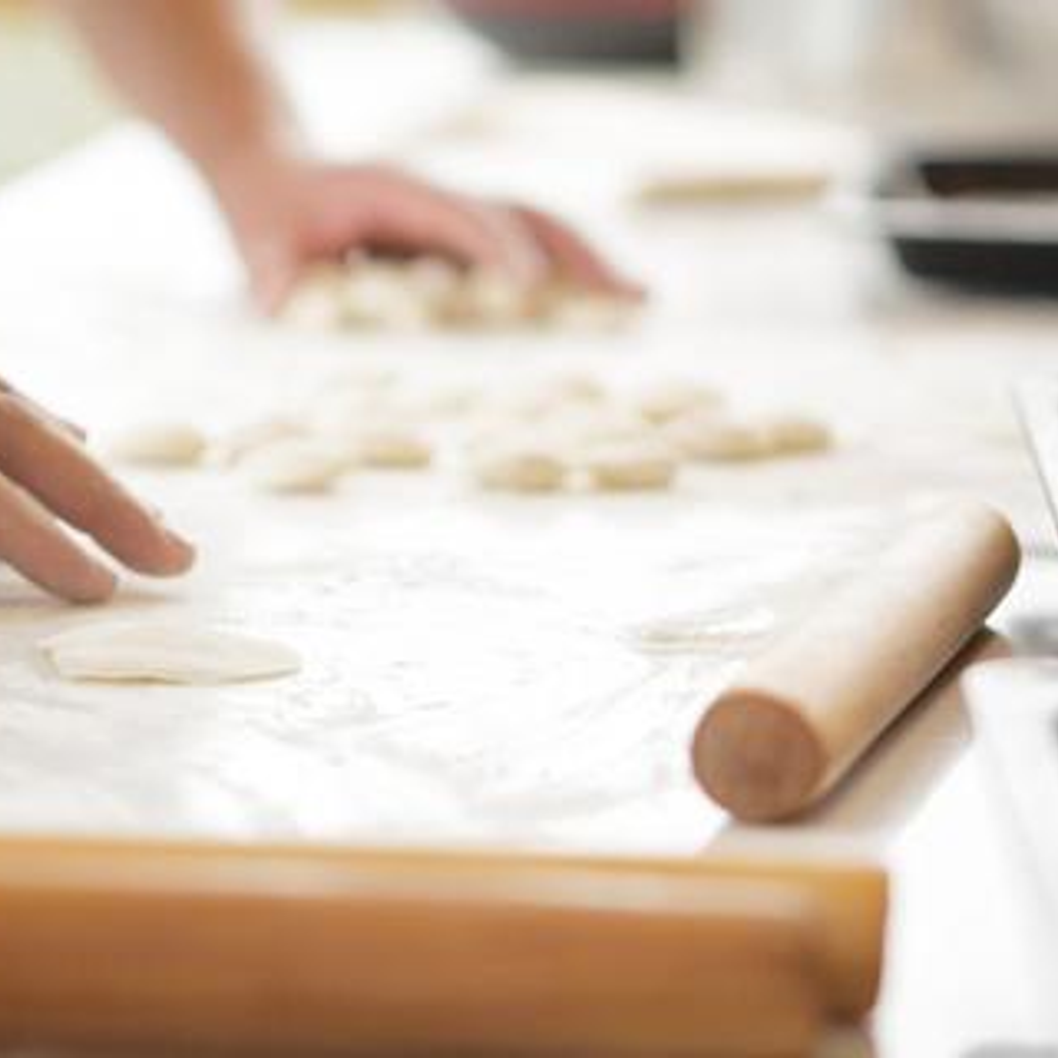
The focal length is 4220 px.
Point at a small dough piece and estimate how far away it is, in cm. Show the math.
Location: (166, 652)
Opposite edges: (41, 649), (302, 659)
Span in pixels = sqrt((302 - 41)^2 + (659 - 649)^2) = 261 px
True span: about 8.0 cm
Distance = focal length * true span / span in pixels = 4220 * 8.0 / 261 = 129.3 cm
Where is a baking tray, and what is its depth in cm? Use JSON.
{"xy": [1053, 226], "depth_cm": 211.8}
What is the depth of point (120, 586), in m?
1.400
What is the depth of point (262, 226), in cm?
211.2
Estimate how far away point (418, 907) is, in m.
0.965
